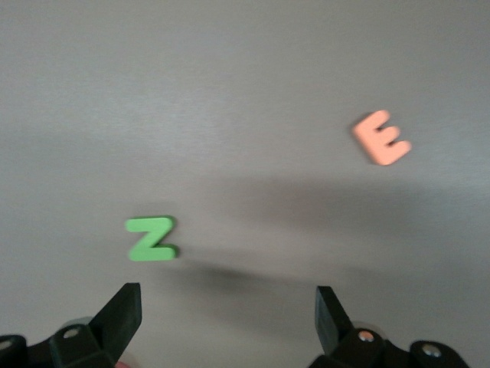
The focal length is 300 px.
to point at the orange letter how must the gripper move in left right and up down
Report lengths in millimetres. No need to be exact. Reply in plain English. 91 mm right and 90 mm up in the gripper's own frame.
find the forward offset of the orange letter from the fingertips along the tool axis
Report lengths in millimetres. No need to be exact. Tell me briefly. Around 29 mm to go.
